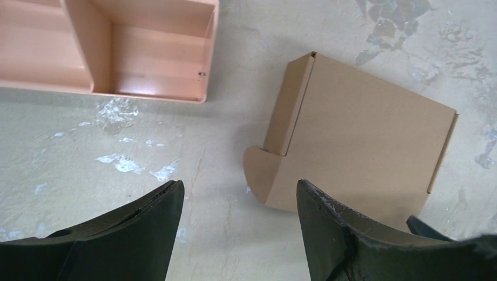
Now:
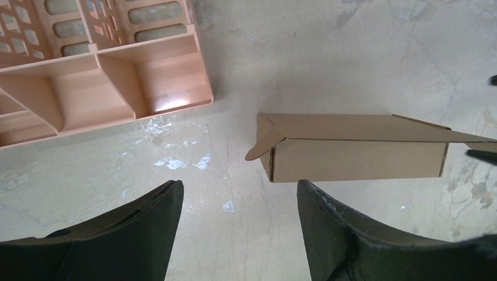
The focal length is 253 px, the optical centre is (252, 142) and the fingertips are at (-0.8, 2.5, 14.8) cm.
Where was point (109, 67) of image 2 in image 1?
[79, 11]
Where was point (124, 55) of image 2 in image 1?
[107, 2]
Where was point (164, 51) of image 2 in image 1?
[160, 19]
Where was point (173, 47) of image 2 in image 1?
[174, 18]
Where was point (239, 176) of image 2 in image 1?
[204, 200]
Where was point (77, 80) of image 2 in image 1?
[22, 13]
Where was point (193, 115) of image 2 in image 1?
[169, 110]
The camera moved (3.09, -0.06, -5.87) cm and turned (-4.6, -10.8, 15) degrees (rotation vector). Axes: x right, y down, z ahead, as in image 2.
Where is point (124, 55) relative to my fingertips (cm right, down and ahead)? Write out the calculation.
Match in image 1: (107, 2)
Lens distortion: small
Corrected for the turn = (107, 2) rotated by (4.6, 10.8, -15) degrees = (129, 24)
Parallax in y = 24 − 55 = -31 px
Pixels from centre = 24 − 142 = -118 px
Depth = (focal length × move down − pixels from centre × move ahead) / parallax = (253 × (-0.06) − (-118) × (-5.87)) / (-31) = (-15.18 − 692.66) / (-31) = -707.84 / (-31) = 22.8 cm
Right of the camera ≈ -11.7 cm
Down from the camera ≈ -8.0 cm
From the fingertips = (right, down, depth) − fingertips = (-11.7, -8.0, 22.8) − (-0.8, 2.5, 14.8) = (-10.9, -10.5, 8.0) cm
Would closing now pinch that exact spot? no
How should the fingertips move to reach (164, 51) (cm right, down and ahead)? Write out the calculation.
Match in image 1: (160, 19)
Lens distortion: small
Corrected for the turn = (160, 19) rotated by (4.6, 10.8, -15) degrees = (178, 23)
Parallax in y = 23 − 51 = -28 px
Pixels from centre = 23 − 142 = -119 px
Depth = (focal length × move down − pixels from centre × move ahead) / parallax = (253 × (-0.06) − (-119) × (-5.87)) / (-28) = (-15.18 − 698.53) / (-28) = -713.71 / (-28) = 25.5 cm
Right of the camera = (x − centre x) × depth / focal length = (164 − 252) × 25.5 / 253 = -8.9 cm
Down from the camera = (y − centre y) × depth / focal length = (51 − 142) × 25.5 / 253 = -9.2 cm
From the fingertips = (right, down, depth) − fingertips = (-8.9, -9.2, 25.5) − (-0.8, 2.5, 14.8) = (-8.1, -11.7, 10.7) cm
Would closing now pinch that exact spot? no
